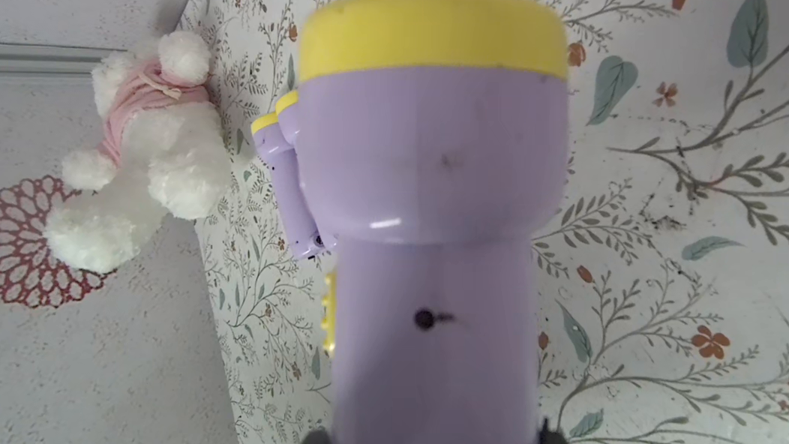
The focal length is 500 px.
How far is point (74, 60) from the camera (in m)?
0.741
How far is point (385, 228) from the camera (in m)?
0.074
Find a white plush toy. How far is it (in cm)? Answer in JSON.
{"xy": [157, 169], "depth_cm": 47.6}
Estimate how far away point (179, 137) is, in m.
0.531
